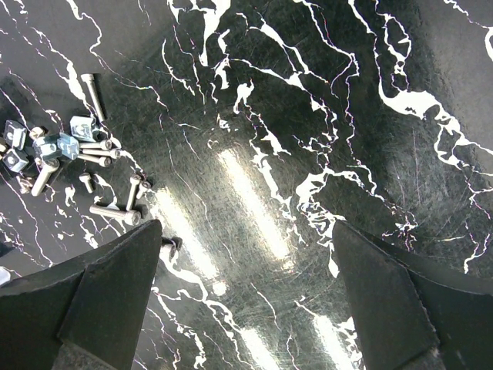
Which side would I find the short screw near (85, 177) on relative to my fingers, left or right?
Left
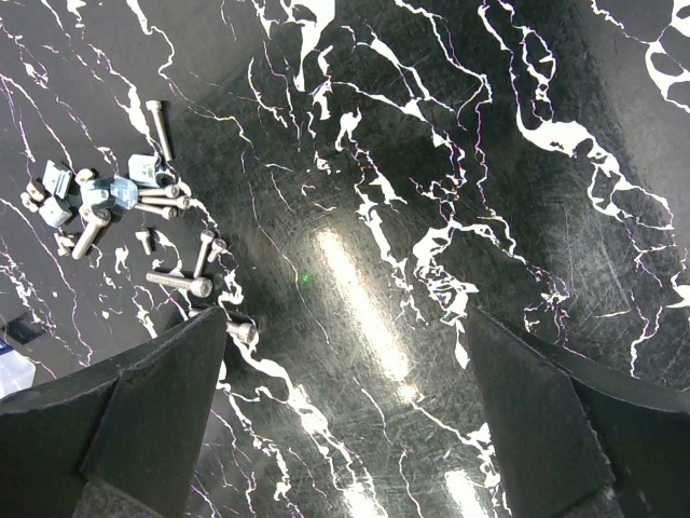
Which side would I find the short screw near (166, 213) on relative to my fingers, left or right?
Left
